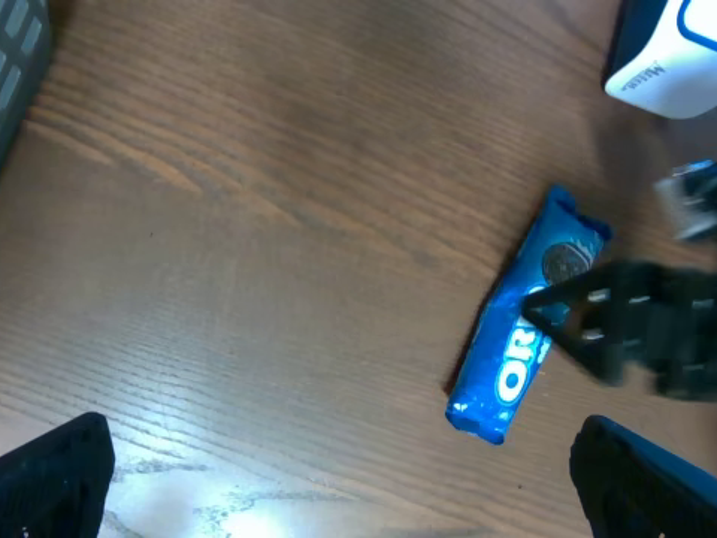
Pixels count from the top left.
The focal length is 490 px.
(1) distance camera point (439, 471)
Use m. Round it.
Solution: 0.37
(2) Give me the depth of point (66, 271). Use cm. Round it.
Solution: 32
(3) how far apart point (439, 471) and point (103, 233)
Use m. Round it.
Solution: 0.30
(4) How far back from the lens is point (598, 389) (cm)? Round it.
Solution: 40
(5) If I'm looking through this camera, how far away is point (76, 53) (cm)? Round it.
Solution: 33
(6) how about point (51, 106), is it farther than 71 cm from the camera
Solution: nope
